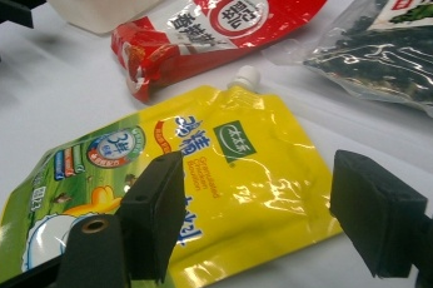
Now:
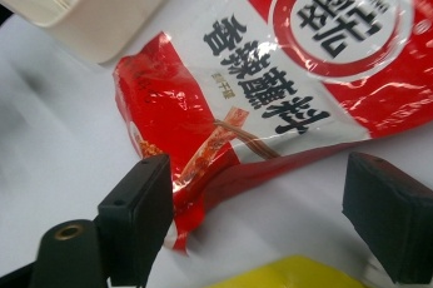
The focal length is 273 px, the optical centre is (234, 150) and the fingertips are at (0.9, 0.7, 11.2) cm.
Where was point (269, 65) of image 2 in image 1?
[204, 32]
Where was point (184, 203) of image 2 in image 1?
[149, 68]
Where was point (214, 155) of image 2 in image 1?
[168, 48]
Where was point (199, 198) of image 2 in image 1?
[157, 72]
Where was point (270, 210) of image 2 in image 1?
[197, 84]
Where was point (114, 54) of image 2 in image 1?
[112, 29]
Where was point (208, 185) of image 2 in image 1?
[163, 65]
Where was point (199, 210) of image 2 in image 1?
[155, 79]
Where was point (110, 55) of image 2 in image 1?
[109, 29]
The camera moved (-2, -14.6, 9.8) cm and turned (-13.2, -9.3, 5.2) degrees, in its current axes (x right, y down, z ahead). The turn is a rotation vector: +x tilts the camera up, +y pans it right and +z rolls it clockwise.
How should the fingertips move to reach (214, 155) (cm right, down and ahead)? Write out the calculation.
In image 1: (168, 48)
Lens distortion: small
Corrected for the turn = (168, 48) rotated by (13.2, 9.3, -5.2) degrees = (196, -22)
Disparity in y = -22 − 155 = -177 px
Pixels from centre = -22 − 150 = -172 px
Depth = (focal length × move down − pixels from centre × move ahead) / disparity = (273 × (-14.6) − (-172) × 9.8) / (-177) = (-3985.8 − (-1685.6)) / (-177) = -2300.2 / (-177) = 13.0 cm
Right of the camera = (x − centre x) × depth / focal length = (214 − 234) × 13.0 / 273 = -1.0 cm
Down from the camera = (y − centre y) × depth / focal length = (155 − 150) × 13.0 / 273 = 0.2 cm
From the fingertips = (right, down, depth) − fingertips = (-1.0, 0.2, 13.0) − (0.9, 0.7, 11.2) = (-1.9, -0.5, 1.8) cm
Would the fingertips close on that exact spot? no
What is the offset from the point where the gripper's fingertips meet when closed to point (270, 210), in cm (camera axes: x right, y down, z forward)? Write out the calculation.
In image 1: (197, 84)
Lens distortion: small
Corrected for the turn = (197, 84) rotated by (13.2, 9.3, -5.2) degrees = (231, 15)
Disparity in y = 15 − 210 = -195 px
Pixels from centre = 15 − 150 = -135 px
Depth = (focal length × move down − pixels from centre × move ahead) / disparity = (273 × (-14.6) − (-135) × 9.8) / (-195) = (-3985.8 − (-1323)) / (-195) = -2662.8 / (-195) = 13.7 cm
Right of the camera = (x − centre x) × depth / focal length = (270 − 234) × 13.7 / 273 = 1.8 cm
Down from the camera = (y − centre y) × depth / focal length = (210 − 150) × 13.7 / 273 = 3.0 cm
From the fingertips = (right, down, depth) − fingertips = (1.8, 3.0, 13.7) − (0.9, 0.7, 11.2) = (0.9, 2.3, 2.5) cm
Would the fingertips close on that exact spot? no
